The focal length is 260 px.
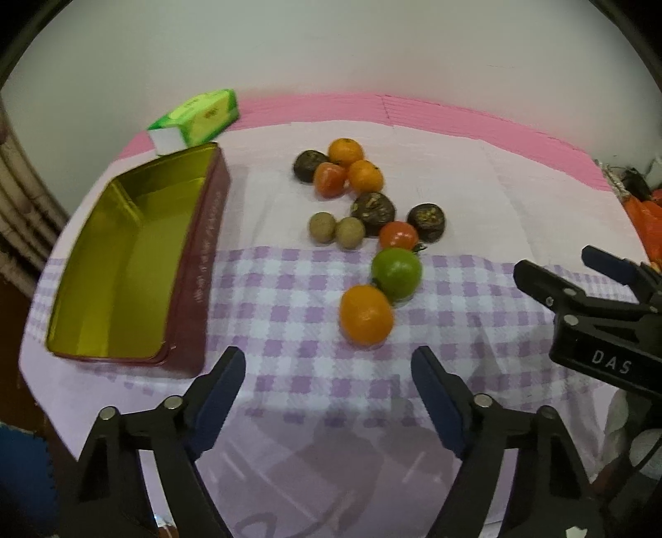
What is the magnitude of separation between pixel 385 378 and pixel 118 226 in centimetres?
34.7

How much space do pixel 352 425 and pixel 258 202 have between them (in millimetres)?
218

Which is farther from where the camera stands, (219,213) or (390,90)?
(390,90)

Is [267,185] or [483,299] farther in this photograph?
[267,185]

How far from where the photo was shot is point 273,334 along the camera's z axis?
0.577 ft

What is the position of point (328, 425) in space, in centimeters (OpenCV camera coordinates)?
(-0.1, 9.1, 14.2)

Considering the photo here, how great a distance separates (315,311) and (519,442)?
15.3 cm

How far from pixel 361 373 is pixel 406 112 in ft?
1.37

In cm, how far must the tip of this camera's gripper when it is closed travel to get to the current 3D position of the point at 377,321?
3.8

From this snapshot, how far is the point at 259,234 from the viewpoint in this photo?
222 millimetres

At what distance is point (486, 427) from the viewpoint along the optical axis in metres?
0.06

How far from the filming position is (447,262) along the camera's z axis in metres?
0.20

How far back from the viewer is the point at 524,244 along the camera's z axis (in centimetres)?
21.3

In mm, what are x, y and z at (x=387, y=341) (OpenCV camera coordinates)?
(40, 42, 170)

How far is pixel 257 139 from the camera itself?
0.31 metres

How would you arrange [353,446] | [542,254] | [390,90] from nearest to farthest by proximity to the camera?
1. [353,446]
2. [542,254]
3. [390,90]

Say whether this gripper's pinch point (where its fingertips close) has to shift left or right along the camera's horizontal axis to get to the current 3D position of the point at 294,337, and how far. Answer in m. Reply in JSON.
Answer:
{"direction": "left", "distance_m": 0.024}

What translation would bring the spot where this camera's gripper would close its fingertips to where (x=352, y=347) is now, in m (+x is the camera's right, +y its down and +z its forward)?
(0.016, 0.010, 0.038)

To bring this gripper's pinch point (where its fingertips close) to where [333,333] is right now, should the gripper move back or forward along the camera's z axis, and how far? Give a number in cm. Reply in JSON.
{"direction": "forward", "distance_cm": 4.4}

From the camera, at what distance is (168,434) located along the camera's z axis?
0.173 feet

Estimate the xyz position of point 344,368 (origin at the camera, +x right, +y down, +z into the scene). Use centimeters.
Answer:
(1.0, 5.7, 16.0)

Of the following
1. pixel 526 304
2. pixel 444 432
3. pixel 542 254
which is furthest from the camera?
pixel 542 254

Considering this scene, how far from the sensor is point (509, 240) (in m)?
0.21

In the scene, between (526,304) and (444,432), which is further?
(526,304)

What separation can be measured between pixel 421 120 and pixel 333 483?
0.48 meters

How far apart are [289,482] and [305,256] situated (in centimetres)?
17.0

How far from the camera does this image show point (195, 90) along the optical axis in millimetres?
371
